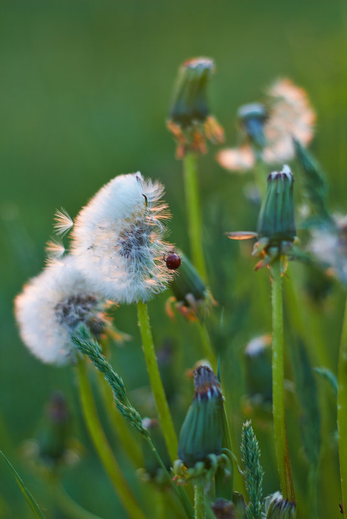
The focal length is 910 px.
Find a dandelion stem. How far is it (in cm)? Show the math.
Position in the image: (279, 386)
Edges: (275, 262), (285, 497)
Apparent size = √((285 - 275)² + (497 - 262)²) = 235 px
Actual size ≈ 7.2 cm
Depth = focal length · actual size / apparent size = 910 · 7.2 / 235 = 27.9 cm
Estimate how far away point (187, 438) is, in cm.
25.4
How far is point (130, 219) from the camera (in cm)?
27.8
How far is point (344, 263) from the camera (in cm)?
33.8
